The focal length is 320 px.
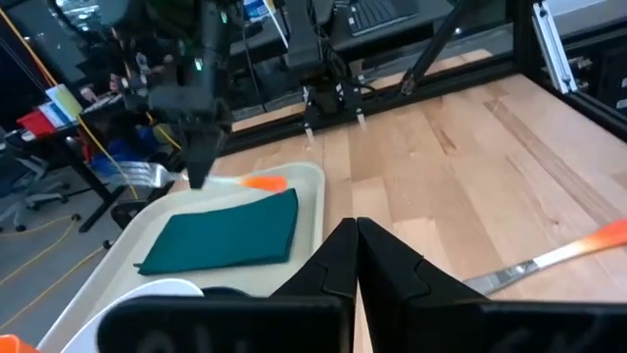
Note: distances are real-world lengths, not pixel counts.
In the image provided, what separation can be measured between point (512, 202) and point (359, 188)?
0.192 m

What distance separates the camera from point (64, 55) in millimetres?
3159

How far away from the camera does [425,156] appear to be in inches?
18.48

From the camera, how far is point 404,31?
0.862 m

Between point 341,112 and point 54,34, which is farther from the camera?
point 54,34

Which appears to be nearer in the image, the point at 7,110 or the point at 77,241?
the point at 77,241

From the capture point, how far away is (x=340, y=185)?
0.481m

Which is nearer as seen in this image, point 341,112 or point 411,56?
point 341,112

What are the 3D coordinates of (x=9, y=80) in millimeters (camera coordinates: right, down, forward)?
(-3130, -1013, 3204)

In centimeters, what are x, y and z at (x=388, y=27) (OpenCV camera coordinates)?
(20.0, -42.1, 87.2)

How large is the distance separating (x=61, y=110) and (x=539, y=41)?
104.44 inches

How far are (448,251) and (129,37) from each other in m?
0.387

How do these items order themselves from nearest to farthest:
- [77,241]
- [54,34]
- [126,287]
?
[126,287] → [77,241] → [54,34]

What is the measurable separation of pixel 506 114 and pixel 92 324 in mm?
592

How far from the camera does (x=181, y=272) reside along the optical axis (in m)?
0.429

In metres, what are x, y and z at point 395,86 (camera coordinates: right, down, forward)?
(0.164, -0.193, 0.655)

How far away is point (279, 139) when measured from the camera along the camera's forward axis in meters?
0.680

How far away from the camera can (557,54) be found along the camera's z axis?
496 mm

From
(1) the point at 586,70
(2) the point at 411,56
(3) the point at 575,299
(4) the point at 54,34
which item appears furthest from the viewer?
(4) the point at 54,34

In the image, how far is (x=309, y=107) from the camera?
675mm

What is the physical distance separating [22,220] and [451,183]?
174.36 inches

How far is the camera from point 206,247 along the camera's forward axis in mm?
444

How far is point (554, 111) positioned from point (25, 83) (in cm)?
444.6
